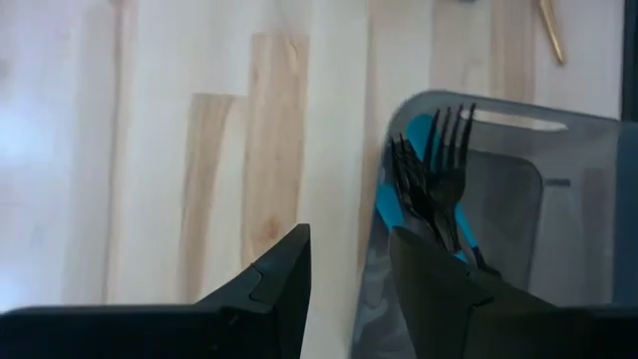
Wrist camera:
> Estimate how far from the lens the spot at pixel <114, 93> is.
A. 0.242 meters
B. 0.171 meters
A. 0.242 meters
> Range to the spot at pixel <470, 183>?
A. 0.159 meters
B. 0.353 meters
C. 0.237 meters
C. 0.237 meters
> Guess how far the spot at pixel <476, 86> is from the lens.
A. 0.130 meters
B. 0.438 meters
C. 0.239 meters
C. 0.239 meters
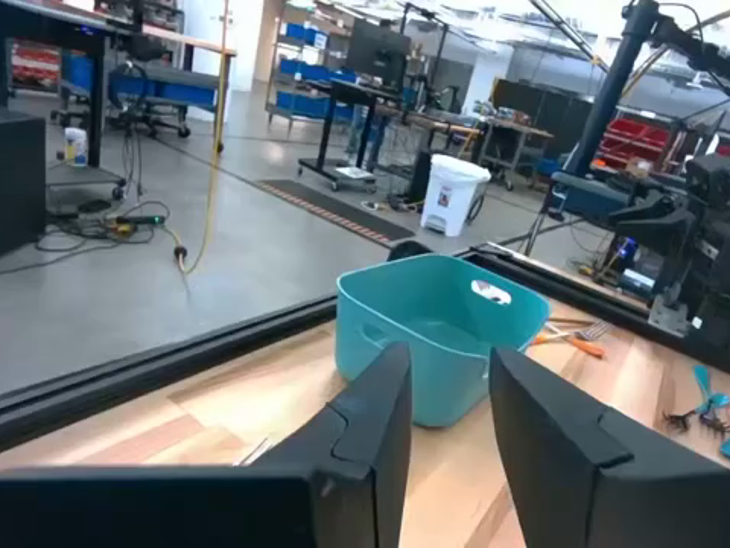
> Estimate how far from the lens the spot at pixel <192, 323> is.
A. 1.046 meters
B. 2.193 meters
B. 2.193 meters
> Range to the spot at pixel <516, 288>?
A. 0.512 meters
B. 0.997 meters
A. 0.512 meters
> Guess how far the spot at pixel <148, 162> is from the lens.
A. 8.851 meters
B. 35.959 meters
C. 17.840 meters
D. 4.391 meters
D. 4.391 meters
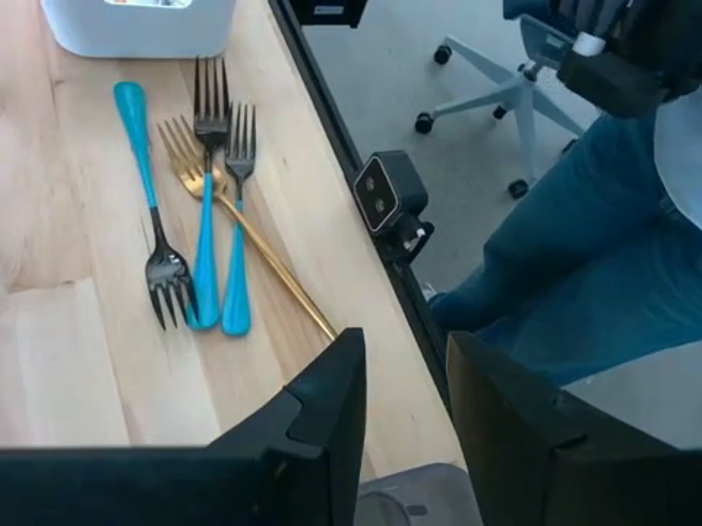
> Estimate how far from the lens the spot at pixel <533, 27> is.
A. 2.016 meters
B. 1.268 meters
B. 1.268 meters
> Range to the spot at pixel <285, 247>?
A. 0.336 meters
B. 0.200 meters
A. 0.336 meters
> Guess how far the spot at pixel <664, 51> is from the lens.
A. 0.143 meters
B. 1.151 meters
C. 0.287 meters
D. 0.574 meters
C. 0.287 meters
